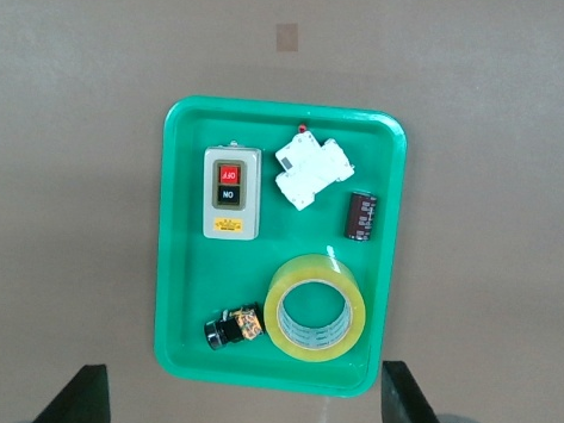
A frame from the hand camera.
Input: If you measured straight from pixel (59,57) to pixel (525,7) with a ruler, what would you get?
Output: 51.5cm
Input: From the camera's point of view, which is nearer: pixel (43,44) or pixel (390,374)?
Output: pixel (390,374)
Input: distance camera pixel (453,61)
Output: 49.3cm
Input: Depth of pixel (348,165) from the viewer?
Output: 49.4cm
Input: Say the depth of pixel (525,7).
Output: 47.8cm
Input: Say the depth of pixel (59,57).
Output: 51.8cm
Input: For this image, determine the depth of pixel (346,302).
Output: 50.6cm
